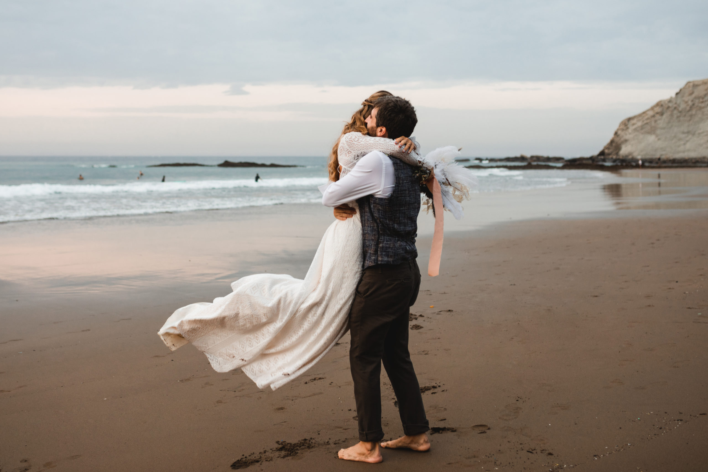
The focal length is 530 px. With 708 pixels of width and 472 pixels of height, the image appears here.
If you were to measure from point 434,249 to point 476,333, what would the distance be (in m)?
2.00

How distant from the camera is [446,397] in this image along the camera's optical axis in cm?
340

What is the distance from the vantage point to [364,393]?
263cm

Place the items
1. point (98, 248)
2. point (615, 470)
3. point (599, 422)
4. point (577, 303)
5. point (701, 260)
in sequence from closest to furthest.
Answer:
point (615, 470)
point (599, 422)
point (577, 303)
point (701, 260)
point (98, 248)

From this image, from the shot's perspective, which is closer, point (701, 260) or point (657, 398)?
point (657, 398)

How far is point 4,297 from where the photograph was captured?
604cm

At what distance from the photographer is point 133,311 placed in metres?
5.45

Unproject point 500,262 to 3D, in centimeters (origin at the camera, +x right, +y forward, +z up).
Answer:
(216, 783, -39)

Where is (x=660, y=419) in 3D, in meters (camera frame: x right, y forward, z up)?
(1.71, 2.96, -1.03)

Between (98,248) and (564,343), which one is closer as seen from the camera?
(564,343)

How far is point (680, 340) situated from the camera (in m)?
4.18

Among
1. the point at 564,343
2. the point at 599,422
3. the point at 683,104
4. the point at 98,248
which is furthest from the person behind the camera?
the point at 683,104

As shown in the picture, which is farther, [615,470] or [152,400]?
[152,400]

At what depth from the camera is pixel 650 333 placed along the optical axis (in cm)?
439

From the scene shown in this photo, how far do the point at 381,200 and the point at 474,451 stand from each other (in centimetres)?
141

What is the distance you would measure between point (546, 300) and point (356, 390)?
3.58 m

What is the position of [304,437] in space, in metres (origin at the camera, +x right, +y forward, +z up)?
(-0.28, 2.94, -1.12)

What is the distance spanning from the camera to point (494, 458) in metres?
2.68

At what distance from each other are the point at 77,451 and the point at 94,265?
568cm

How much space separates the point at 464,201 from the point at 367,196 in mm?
18479

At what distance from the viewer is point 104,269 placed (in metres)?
7.61

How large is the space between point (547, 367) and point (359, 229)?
82.1 inches

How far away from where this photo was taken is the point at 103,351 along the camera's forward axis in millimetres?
4301
